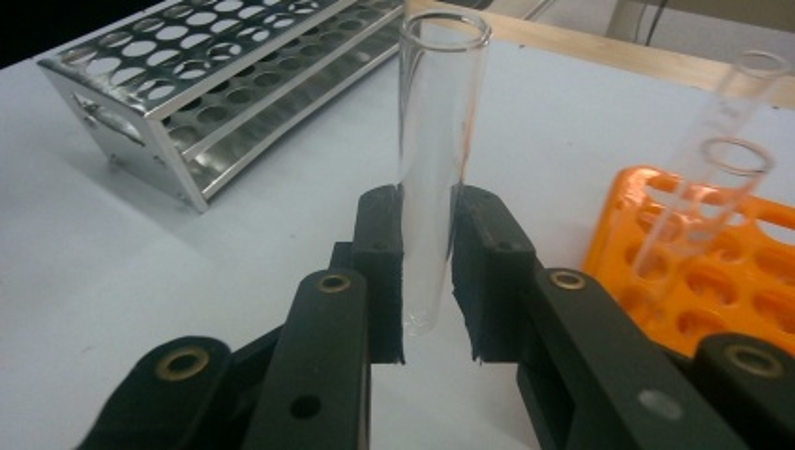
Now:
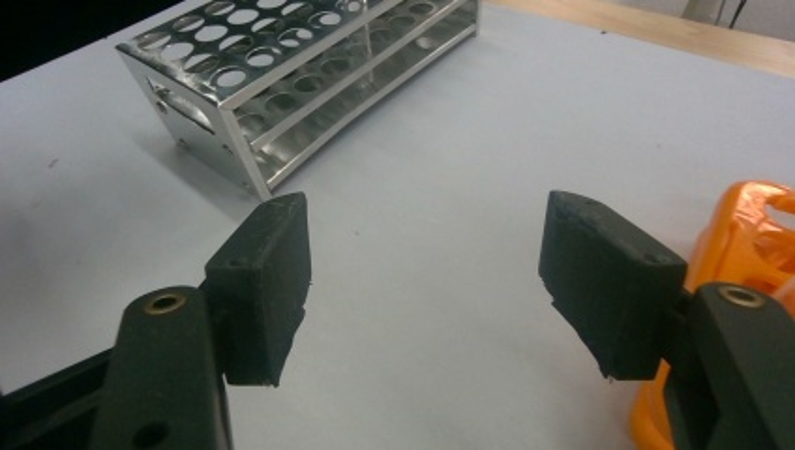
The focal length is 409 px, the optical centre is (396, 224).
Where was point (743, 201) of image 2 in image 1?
[628, 184]
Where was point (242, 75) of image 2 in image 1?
[171, 88]
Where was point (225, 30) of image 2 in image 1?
[154, 46]
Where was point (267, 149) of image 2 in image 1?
[202, 160]
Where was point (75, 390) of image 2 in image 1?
on the gripper
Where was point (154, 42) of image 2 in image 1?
[80, 57]
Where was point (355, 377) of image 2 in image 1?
hidden
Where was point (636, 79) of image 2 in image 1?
[550, 86]
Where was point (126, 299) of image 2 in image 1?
[54, 315]
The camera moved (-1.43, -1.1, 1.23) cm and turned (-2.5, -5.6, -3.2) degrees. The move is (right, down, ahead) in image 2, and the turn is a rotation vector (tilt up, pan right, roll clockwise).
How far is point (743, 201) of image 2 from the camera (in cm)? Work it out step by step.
In image 1: (628, 184)
Lens distortion: small
Without the rotation = (628, 184) rotated by (2.5, 5.6, 3.2) degrees = (688, 178)
Shift in x = 688 - 743 = -55 px
Pixels from centre = 688 - 396 = 292 px
Depth = (focal length × move right - pixels from centre × move ahead) / shift = (409 × (-1.43) - 292 × 1.23) / (-55) = (-584.87 - 359.16) / (-55) = -944.03 / (-55) = 17.2 cm
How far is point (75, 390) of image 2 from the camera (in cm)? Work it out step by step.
In image 1: it moves with the camera, so can't triangulate
Depth ≈ 6.1 cm
